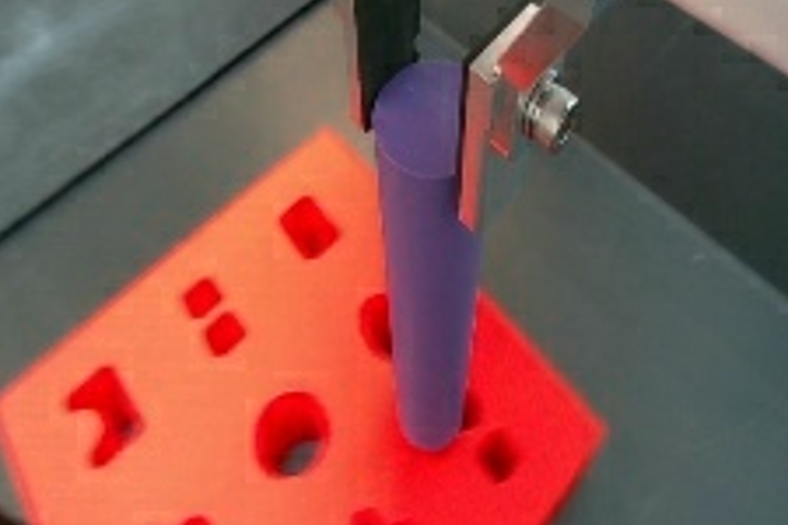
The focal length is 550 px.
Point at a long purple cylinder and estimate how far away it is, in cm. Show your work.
Location: (432, 257)
Edge pixels: (385, 259), (479, 251)
Apparent size = sqrt((479 - 385)^2 + (259 - 251)^2) = 94 px
True size ≈ 2.8 cm
Distance from the camera = focal length * true size / apparent size = 550 * 2.8 / 94 = 16.4 cm
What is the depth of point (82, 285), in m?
0.380
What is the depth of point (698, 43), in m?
0.340
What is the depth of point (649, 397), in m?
0.333
